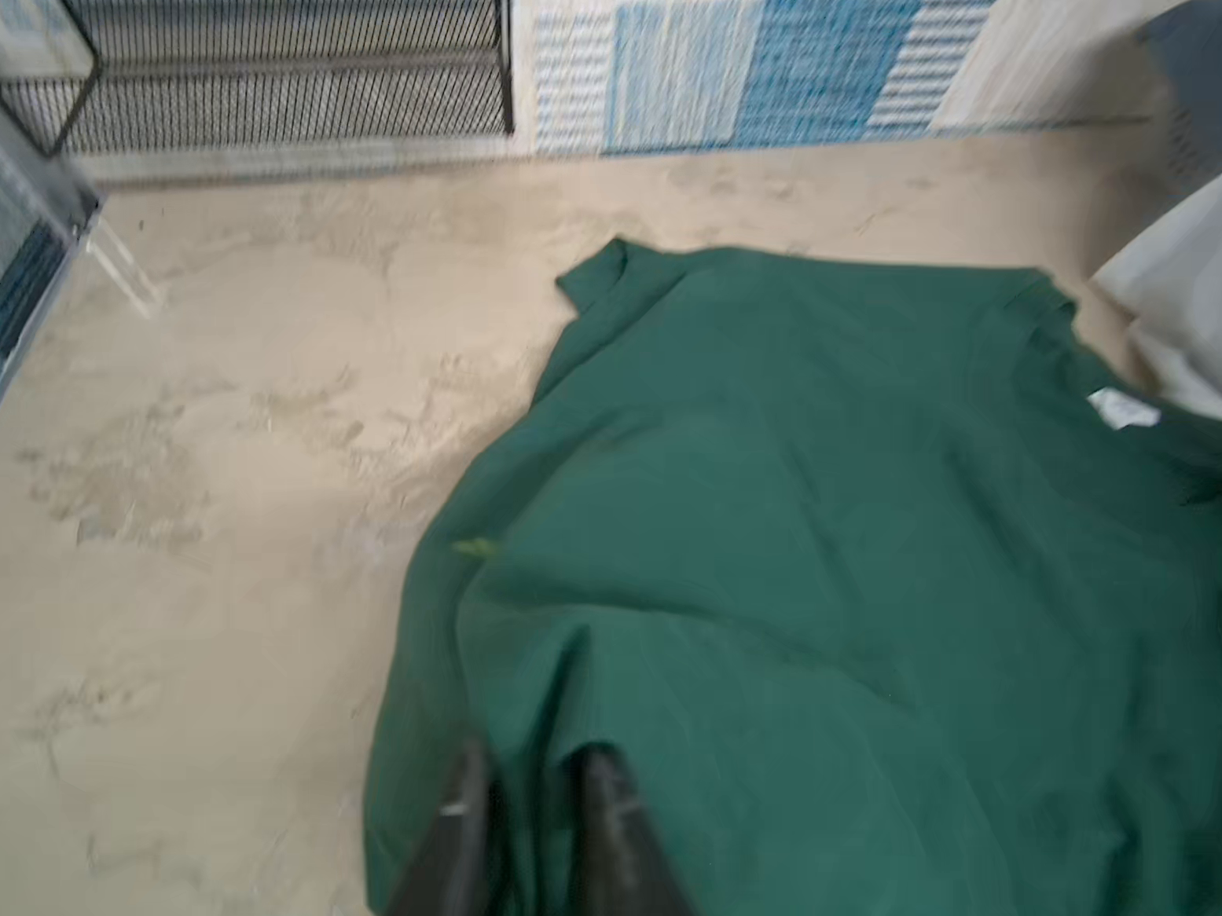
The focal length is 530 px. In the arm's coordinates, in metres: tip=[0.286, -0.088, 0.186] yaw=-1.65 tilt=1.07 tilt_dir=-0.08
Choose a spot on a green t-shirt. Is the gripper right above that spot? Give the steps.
Green t-shirt: pixel (829, 572)
Where the gripper would land: (529, 760)
Error right in the picture ≈ 0.154 m
Error up in the picture ≈ 0.094 m
Picture right, in the arm's axes = (cos(yaw), sin(yaw)) = (cos(-1.65), sin(-1.65)) = (-0.079, -0.997)
Picture up, in the arm's axes = (-sin(yaw), cos(yaw)) = (0.997, -0.079)
Move = error right × picture right + error up × picture up = 0.154 × (-0.079, -0.997) + 0.094 × (0.997, -0.079) = (0.082, -0.161) m
Goal = tip + move = (0.286, -0.088) + (0.082, -0.161) = (0.368, -0.249) m
Length of the move = √(0.082² + (-0.161)²) = 0.181 m
Lined up (within 0.02 m)? 0.181 ≥ 0.02, so no
